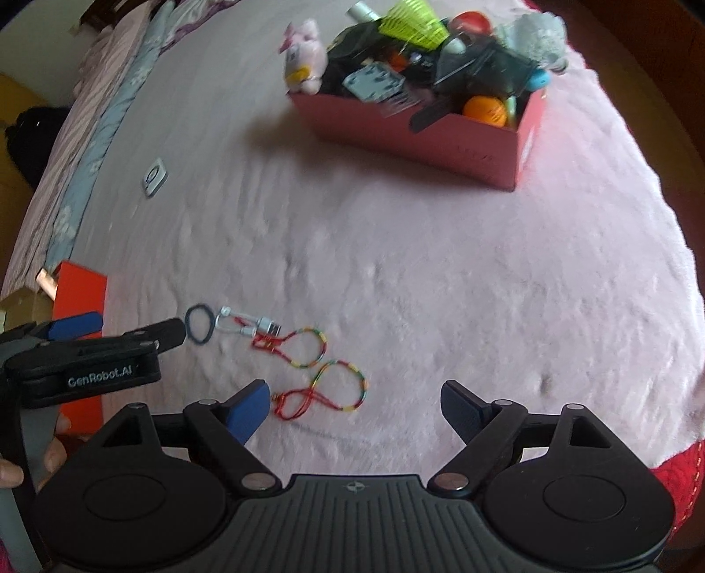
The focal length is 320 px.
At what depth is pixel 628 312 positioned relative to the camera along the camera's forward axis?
243 millimetres

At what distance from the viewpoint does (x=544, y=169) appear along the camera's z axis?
30.4 cm

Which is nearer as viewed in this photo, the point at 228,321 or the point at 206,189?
the point at 228,321

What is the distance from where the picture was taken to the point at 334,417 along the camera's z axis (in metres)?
0.326

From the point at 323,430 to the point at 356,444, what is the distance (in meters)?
0.039

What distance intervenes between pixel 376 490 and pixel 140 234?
66.4cm

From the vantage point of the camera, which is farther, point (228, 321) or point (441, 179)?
point (228, 321)

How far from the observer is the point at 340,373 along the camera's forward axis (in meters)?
0.334

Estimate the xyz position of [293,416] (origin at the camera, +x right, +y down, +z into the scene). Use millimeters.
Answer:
(-66, 118, 339)

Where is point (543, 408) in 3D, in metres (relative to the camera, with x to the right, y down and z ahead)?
(0.174, 0.094, 0.258)

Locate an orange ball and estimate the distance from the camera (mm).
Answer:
(485, 110), 243 mm

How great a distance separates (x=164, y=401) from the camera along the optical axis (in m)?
0.416

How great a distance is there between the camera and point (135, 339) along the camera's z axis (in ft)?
0.534

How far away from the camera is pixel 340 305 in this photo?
35.2cm

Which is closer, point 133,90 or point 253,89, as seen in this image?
point 253,89

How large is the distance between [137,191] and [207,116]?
0.767ft

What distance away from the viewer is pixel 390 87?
10.48 inches

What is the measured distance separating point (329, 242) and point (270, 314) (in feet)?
0.358
